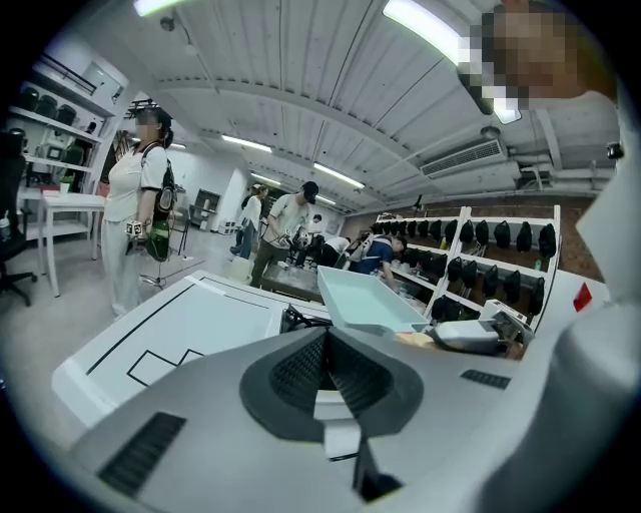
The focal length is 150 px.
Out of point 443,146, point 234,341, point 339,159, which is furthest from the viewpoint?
point 339,159

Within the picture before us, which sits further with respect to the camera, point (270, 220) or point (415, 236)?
point (415, 236)

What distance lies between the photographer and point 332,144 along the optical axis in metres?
2.601

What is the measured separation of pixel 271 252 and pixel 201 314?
1.410 m

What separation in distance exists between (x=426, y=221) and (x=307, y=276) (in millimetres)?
1709

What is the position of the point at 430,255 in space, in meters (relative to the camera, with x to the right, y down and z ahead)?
(1.302, 0.001, 1.617)

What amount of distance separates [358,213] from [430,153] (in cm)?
284.5

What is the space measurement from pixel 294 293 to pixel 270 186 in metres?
4.484

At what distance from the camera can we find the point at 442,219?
1.580 metres

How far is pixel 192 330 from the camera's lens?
25.8 cm

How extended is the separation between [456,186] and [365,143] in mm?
1676

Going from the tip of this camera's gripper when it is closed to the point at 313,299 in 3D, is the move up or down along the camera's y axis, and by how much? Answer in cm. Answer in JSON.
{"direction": "down", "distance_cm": 27.4}

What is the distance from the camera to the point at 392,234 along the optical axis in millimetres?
2597

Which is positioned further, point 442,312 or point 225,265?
point 225,265

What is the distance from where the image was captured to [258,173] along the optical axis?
426.6 centimetres

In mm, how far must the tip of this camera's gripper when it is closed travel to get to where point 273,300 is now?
508

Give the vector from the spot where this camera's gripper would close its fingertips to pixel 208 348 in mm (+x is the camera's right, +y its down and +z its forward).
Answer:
(-244, 138, 131)

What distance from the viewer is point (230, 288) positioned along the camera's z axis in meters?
0.509

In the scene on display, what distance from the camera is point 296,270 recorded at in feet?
5.261

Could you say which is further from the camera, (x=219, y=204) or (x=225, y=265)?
(x=219, y=204)

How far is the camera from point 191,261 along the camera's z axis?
1992mm

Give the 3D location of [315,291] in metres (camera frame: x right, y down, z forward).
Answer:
(-0.055, 0.279, 1.180)

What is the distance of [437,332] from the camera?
0.118 metres

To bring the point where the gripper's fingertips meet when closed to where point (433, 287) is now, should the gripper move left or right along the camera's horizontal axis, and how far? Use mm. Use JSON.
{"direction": "right", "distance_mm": 1242}

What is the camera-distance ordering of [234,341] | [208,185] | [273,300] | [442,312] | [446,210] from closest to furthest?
1. [234,341]
2. [273,300]
3. [442,312]
4. [446,210]
5. [208,185]

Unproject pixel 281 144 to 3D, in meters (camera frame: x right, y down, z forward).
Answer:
(-0.980, -2.667, 3.086)

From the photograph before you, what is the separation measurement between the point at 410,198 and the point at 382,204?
95.6cm
